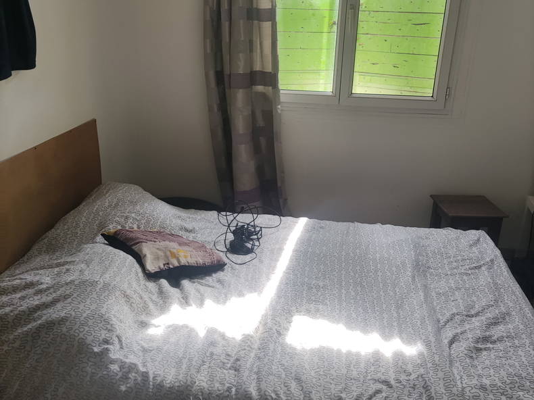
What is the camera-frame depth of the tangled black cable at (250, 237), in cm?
242.6
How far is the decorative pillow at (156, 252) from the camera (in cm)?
223.7
